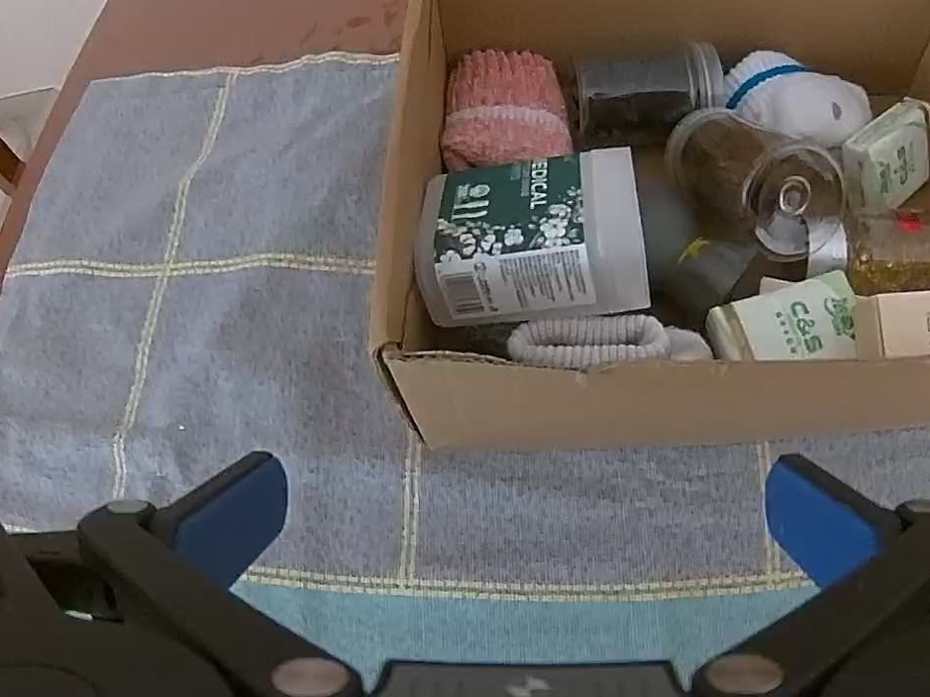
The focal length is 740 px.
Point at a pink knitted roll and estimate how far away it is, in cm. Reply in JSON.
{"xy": [502, 111], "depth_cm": 35.4}
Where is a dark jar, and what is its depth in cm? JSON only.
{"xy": [641, 96], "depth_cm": 34.9}
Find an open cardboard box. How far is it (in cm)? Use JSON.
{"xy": [735, 398], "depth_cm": 24.1}
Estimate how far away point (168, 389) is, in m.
0.324
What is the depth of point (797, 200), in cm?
28.6
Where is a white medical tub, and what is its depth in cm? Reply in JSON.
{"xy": [527, 240], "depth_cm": 25.5}
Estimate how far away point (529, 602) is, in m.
0.280
